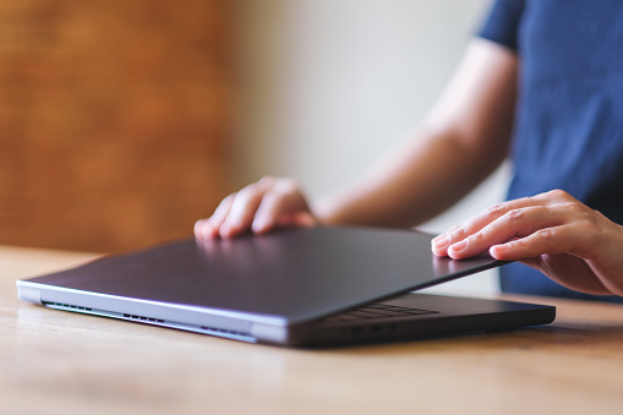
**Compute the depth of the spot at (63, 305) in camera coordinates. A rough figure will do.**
956 mm

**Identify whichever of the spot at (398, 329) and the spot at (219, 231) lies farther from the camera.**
the spot at (219, 231)

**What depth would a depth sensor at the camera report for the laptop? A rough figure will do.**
859 mm

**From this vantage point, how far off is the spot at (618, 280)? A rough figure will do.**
947 mm

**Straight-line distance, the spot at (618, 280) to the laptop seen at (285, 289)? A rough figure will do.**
275 mm

